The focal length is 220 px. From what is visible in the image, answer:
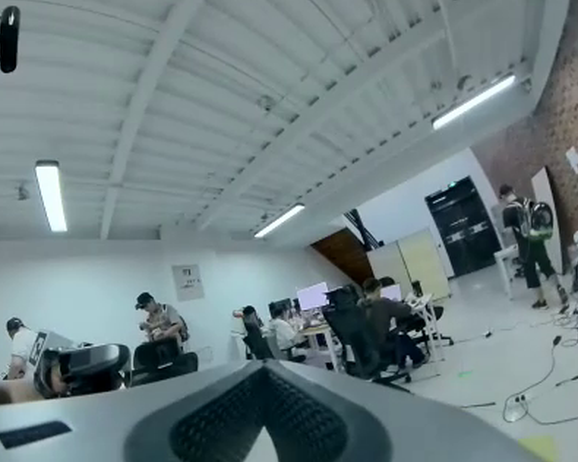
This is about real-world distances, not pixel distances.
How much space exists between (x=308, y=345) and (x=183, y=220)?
2993 mm

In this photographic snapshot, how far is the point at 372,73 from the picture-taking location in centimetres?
176.2

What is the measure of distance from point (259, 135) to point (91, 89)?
5.382ft

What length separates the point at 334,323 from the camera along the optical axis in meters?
1.858

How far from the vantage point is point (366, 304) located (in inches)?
72.11

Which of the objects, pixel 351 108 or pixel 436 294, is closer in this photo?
pixel 351 108

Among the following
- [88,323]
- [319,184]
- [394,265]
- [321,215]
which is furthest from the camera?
[394,265]

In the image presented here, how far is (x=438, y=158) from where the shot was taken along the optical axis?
3159 mm

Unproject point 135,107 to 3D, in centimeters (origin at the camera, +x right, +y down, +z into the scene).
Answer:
(-106.8, -93.3, 129.6)

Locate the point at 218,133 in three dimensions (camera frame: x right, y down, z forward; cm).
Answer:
(-69.2, -101.0, 213.4)

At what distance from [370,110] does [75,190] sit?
3.550 m

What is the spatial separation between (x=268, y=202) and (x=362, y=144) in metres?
1.816

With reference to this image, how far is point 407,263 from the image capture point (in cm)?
520.1

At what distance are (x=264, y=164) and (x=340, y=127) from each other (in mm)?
1032

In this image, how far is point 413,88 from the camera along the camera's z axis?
222.6cm

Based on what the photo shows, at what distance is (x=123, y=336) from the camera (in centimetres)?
226.2

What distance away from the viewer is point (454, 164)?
6388mm

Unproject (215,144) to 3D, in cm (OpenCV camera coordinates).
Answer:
(-76.3, -95.3, 225.6)

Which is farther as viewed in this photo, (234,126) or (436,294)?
(436,294)

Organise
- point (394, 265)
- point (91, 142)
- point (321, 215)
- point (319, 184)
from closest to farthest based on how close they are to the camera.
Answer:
point (91, 142) < point (319, 184) < point (321, 215) < point (394, 265)

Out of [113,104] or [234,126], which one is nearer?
[113,104]

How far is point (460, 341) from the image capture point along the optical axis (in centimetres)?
221.9

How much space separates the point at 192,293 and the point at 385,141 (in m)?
3.770
